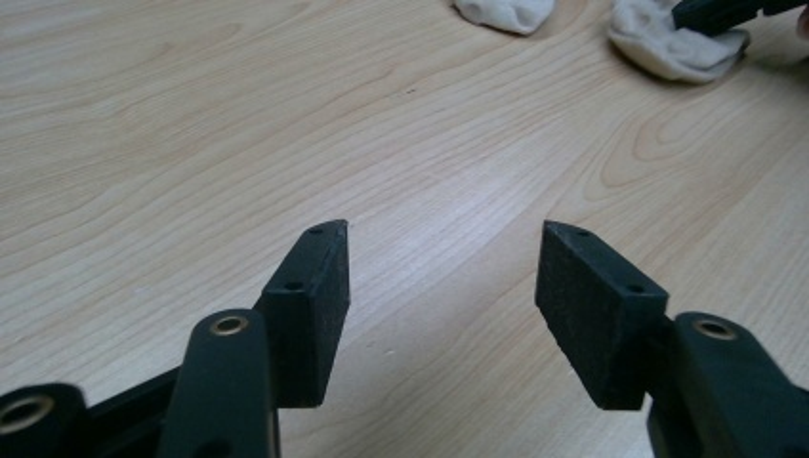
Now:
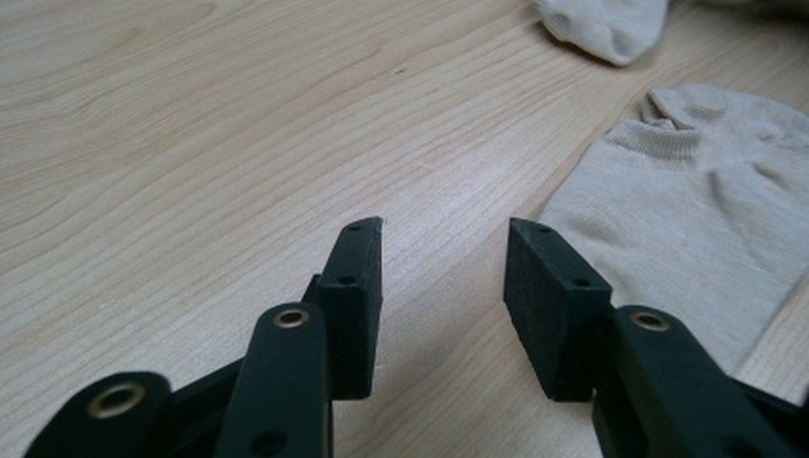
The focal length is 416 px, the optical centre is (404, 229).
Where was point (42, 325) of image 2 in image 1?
[83, 306]
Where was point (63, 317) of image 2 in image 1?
[102, 299]
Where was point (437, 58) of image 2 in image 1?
[445, 80]
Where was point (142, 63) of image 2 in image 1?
[173, 75]
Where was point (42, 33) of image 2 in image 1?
[83, 45]
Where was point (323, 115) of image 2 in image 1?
[340, 127]
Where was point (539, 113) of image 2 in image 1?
[537, 133]
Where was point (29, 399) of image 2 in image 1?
[72, 371]
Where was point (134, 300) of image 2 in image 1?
[167, 286]
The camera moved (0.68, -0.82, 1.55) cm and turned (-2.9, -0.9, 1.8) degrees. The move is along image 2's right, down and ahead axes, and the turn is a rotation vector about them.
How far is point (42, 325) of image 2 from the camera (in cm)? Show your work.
Match in image 1: (83, 306)
Lens distortion: small
Corrected for the turn = (83, 306) rotated by (2.9, 0.9, -1.8) degrees = (98, 293)
Parallax in x = 98 - 42 = 56 px
Pixels from centre = 98 - 404 = -306 px
Depth = (focal length · move right - pixels from centre · move ahead) / parallax = (416 · 0.68 - (-306) · 1.55) / 56 = (282.88 - (-474.3)) / 56 = 757.18 / 56 = 13.5 cm
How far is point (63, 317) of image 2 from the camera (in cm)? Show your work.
Match in image 1: (102, 299)
Lens distortion: small
Corrected for the turn = (102, 299) rotated by (2.9, 0.9, -1.8) degrees = (116, 286)
Parallax in x = 116 - 63 = 53 px
Pixels from centre = 116 - 404 = -288 px
Depth = (focal length · move right - pixels from centre · move ahead) / parallax = (416 · 0.68 - (-288) · 1.55) / 53 = (282.88 - (-446.4)) / 53 = 729.28 / 53 = 13.8 cm
